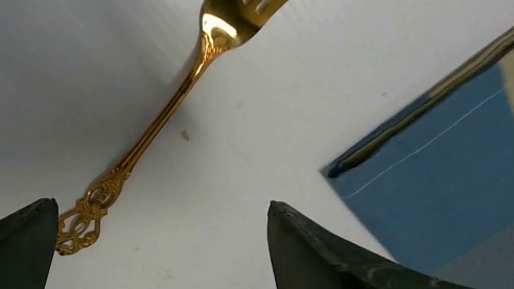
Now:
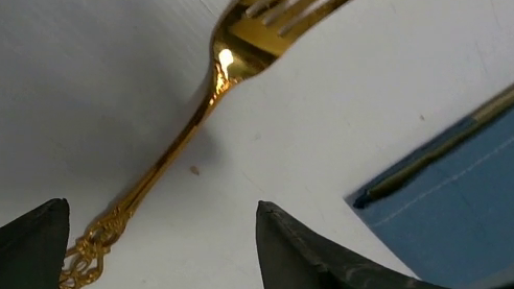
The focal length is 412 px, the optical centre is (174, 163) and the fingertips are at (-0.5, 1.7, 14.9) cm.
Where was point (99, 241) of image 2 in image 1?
[98, 202]
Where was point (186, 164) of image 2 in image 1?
[177, 128]
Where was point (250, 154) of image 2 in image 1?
[234, 122]
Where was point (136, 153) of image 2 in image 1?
[133, 114]
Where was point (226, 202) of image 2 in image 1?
[214, 169]
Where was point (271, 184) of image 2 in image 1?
[254, 152]
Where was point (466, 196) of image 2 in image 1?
[428, 171]
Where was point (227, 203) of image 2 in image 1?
[215, 170]
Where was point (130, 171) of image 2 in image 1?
[126, 134]
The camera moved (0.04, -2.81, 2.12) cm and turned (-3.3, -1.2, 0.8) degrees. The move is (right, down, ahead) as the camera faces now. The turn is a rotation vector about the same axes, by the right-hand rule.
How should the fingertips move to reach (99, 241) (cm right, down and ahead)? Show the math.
Same point in image 1: (98, 202)
Lens distortion: small
Without the rotation = (98, 202) rotated by (3.3, 1.2, -0.8) degrees = (108, 179)
Parallax in y = 179 - 241 = -62 px
Pixels from centre = 179 - 163 = 16 px
Depth = (focal length * move down - pixels from centre * move ahead) / parallax = (412 * (-2.81) - 16 * 2.12) / (-62) = (-1157.72 - 33.92) / (-62) = -1191.64 / (-62) = 19.2 cm
Right of the camera = (x - centre x) * depth / focal length = (99 - 174) * 19.2 / 412 = -3.5 cm
Down from the camera = (y - centre y) * depth / focal length = (241 - 163) * 19.2 / 412 = 3.6 cm
Offset = (right, down, depth) - fingertips = (-3.5, 3.6, 19.2) - (-0.5, 1.7, 14.9) = (-3.0, 1.9, 4.3) cm
Between the fingers? no
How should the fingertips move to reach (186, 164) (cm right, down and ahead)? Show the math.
Same point in image 1: (177, 128)
Lens distortion: small
Without the rotation = (177, 128) rotated by (3.3, 1.2, -0.8) degrees = (185, 104)
Parallax in y = 104 - 164 = -60 px
Pixels from centre = 104 - 163 = -59 px
Depth = (focal length * move down - pixels from centre * move ahead) / parallax = (412 * (-2.81) - (-59) * 2.12) / (-60) = (-1157.72 - (-125.08)) / (-60) = -1032.64 / (-60) = 17.2 cm
Right of the camera = (x - centre x) * depth / focal length = (186 - 174) * 17.2 / 412 = 0.5 cm
Down from the camera = (y - centre y) * depth / focal length = (164 - 163) * 17.2 / 412 = 0.0 cm
Offset = (right, down, depth) - fingertips = (0.5, 0.0, 17.2) - (-0.5, 1.7, 14.9) = (1.0, -1.7, 2.3) cm
Between the fingers? no
